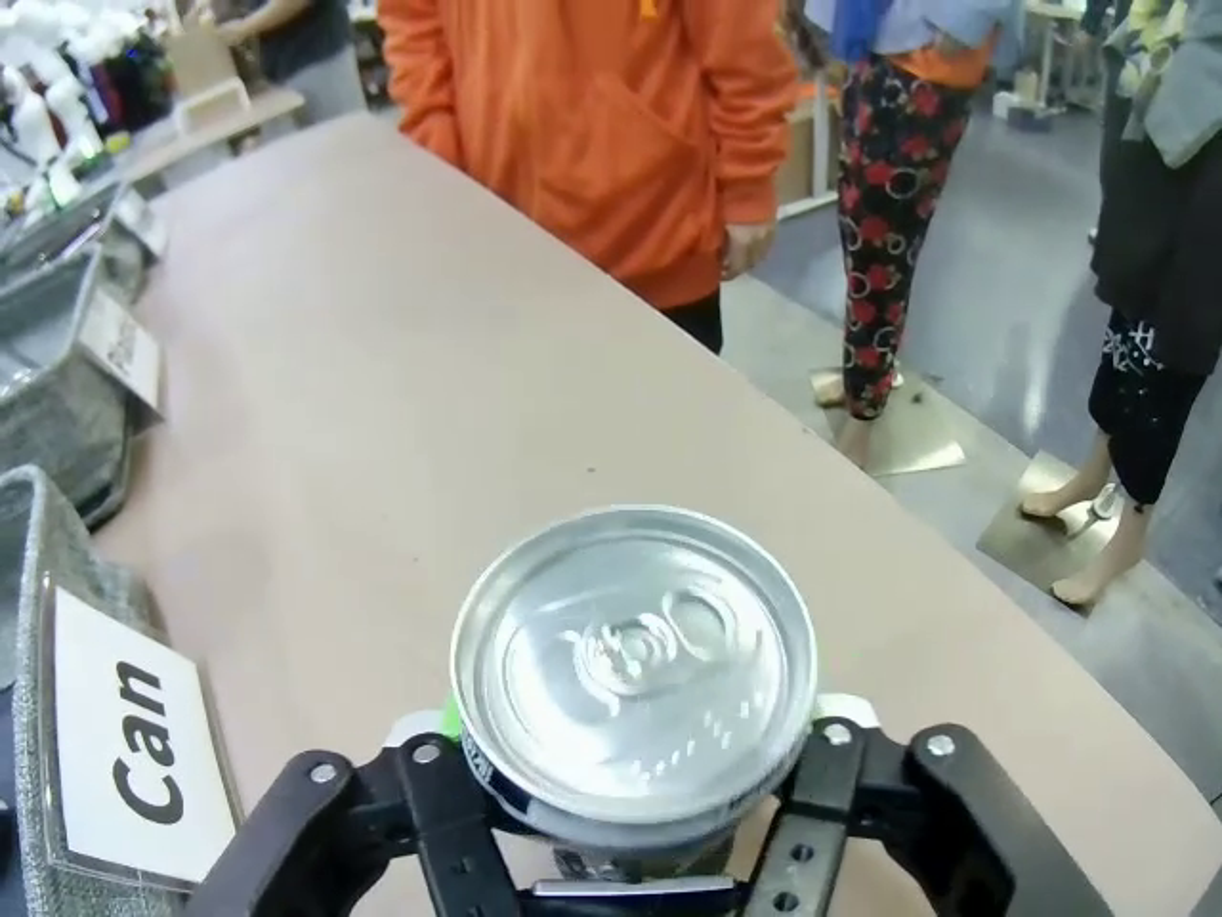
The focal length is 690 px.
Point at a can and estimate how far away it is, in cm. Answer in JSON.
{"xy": [634, 669], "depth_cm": 9.7}
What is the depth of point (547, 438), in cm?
33.3
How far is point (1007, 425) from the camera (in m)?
1.560
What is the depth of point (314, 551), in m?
0.299
